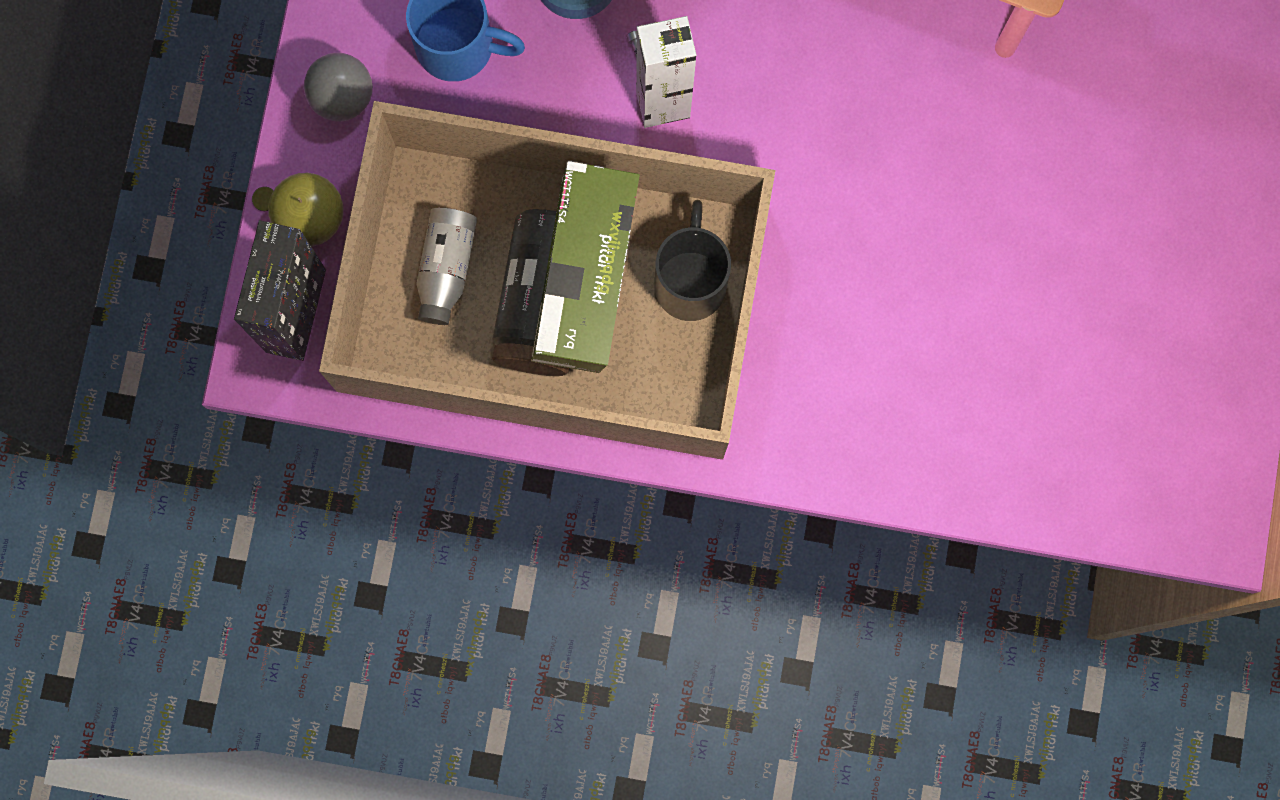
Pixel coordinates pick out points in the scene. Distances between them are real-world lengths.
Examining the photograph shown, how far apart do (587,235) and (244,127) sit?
1143mm

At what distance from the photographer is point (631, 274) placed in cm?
208.5

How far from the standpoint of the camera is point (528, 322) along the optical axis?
2.00 metres

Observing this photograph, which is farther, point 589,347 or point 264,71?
point 264,71

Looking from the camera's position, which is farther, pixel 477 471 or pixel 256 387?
pixel 477 471

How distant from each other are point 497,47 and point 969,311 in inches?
20.89

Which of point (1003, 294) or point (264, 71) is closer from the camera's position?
point (1003, 294)

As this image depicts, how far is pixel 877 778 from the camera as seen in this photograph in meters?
2.78

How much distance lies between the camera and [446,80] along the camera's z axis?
2116mm

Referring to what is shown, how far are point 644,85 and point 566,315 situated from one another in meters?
0.24

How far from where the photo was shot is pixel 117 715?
2.79 m

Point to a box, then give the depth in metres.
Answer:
[280, 290], 1.908 metres

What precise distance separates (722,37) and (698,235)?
23.8 cm

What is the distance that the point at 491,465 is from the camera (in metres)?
2.84

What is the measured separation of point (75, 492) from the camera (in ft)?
9.30

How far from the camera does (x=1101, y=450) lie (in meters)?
2.06

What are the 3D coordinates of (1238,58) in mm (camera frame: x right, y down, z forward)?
(596, -340, 2125)

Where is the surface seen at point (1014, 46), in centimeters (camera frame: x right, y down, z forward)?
(36.7, -34.7, 209.1)
